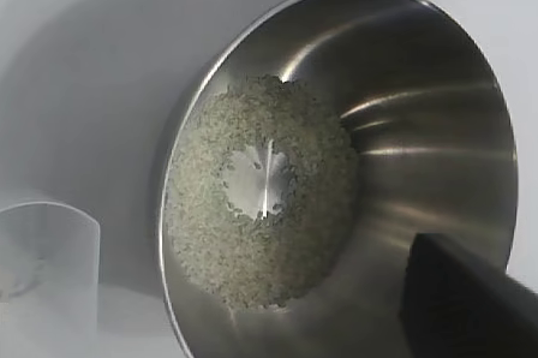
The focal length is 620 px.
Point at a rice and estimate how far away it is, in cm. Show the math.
Position in the image: (261, 257)
Opposite edges: (242, 307), (279, 79)
Span in the image = √((279 - 242)² + (307 - 79)²) = 231 px
Physical span ≈ 13.8 cm
Depth = focal length · physical span / span in the image = 620 · 13.8 / 231 = 37.0 cm
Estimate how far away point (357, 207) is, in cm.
40.2
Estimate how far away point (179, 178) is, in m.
0.348
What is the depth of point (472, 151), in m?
0.339
